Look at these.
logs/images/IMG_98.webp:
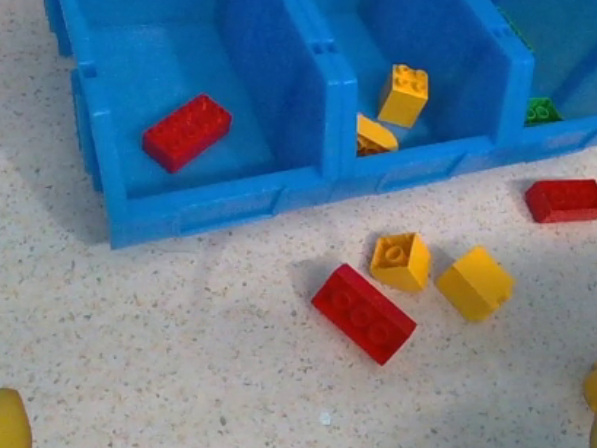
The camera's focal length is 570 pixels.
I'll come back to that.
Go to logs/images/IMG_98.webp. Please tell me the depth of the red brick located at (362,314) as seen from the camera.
0.372 m.
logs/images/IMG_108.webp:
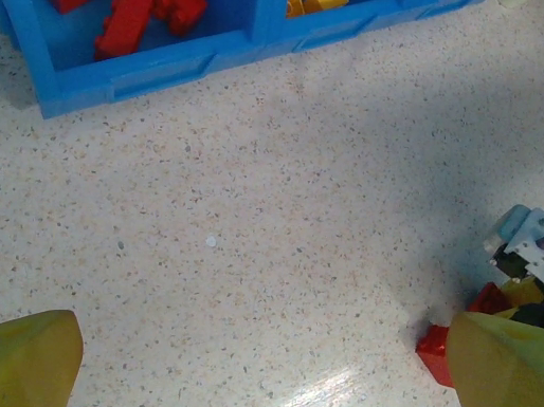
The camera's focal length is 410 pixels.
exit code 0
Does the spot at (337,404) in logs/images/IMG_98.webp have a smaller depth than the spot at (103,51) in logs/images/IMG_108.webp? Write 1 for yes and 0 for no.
0
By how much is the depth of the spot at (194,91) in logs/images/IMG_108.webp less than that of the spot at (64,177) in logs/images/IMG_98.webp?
0.084 m.
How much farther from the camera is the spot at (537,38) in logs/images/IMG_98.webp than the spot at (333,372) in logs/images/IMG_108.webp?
0.238 m.
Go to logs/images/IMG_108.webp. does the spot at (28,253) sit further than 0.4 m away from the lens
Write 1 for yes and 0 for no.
0
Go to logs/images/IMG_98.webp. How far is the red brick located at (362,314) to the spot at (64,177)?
0.228 m.
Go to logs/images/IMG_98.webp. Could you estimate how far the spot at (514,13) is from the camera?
0.585 m.
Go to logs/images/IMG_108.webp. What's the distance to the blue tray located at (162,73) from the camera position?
0.265 m.
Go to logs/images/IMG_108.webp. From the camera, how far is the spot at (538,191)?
0.471 m.
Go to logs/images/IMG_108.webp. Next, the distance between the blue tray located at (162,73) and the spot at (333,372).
0.257 m.
